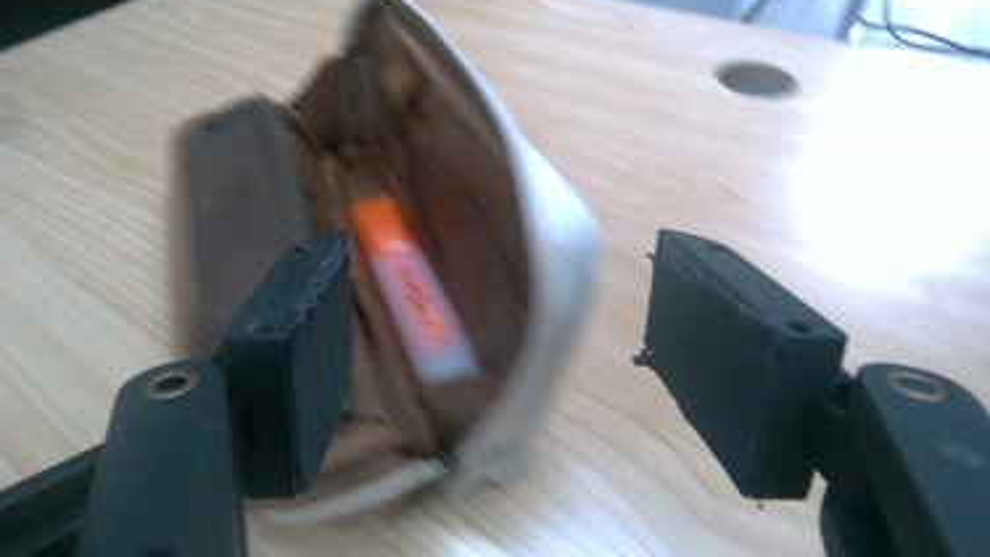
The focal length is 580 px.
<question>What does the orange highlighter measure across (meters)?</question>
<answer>Around 0.023 m, I'd say.</answer>
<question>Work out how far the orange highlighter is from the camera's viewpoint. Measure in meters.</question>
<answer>I'd say 0.229 m.</answer>
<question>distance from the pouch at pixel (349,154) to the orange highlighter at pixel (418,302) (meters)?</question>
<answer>I'd say 0.125 m.</answer>
